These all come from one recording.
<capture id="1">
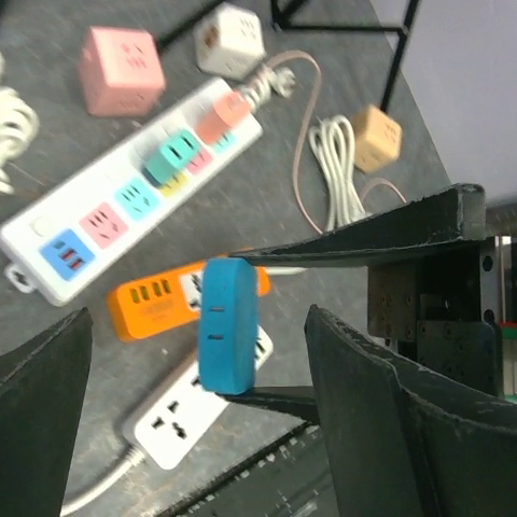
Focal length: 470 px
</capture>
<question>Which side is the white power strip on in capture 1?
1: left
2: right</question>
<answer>1</answer>
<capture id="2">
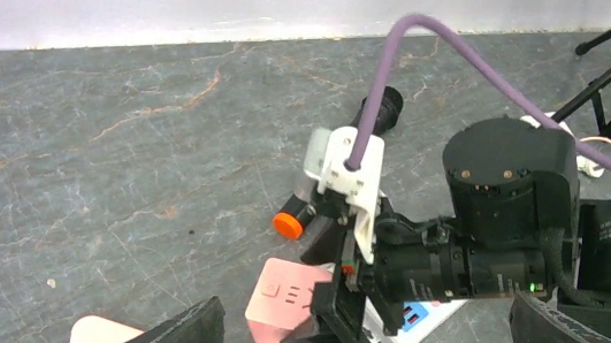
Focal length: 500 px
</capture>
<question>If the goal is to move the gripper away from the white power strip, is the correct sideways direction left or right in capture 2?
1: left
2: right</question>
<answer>1</answer>
